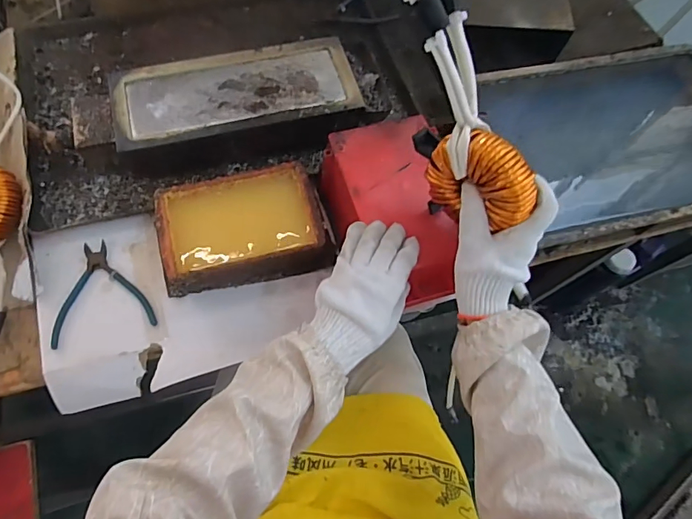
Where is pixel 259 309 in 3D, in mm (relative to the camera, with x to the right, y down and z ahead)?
(-117, 67, 596)

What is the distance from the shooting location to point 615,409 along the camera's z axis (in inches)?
55.22

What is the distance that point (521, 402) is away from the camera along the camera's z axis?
412 mm

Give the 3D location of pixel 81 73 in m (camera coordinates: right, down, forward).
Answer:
(-0.437, -0.308, 0.716)

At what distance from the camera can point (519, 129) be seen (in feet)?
2.436

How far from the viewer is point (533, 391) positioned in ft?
1.359

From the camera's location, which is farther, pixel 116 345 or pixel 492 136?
pixel 116 345

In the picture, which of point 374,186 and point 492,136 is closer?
point 492,136

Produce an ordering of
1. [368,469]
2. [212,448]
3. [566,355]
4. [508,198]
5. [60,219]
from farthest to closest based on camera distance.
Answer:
[566,355] > [60,219] > [368,469] > [508,198] > [212,448]

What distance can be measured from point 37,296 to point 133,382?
0.170 meters

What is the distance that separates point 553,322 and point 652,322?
33.6cm

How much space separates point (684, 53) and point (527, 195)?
61.6cm

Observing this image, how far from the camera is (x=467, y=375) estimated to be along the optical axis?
44.8 centimetres

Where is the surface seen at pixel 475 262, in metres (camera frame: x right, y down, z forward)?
(0.124, 0.003, 0.451)

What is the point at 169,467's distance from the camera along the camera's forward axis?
34.6 centimetres

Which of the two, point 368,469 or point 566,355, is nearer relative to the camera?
point 368,469

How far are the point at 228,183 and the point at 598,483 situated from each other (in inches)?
19.85

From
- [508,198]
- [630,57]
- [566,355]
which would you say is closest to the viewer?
[508,198]

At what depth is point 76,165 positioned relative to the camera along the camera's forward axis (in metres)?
0.643

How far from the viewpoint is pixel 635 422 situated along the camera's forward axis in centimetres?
140.2

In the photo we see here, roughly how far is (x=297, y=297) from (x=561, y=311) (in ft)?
3.832

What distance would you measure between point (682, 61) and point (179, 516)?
0.992 metres

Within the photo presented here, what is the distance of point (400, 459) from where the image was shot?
550mm
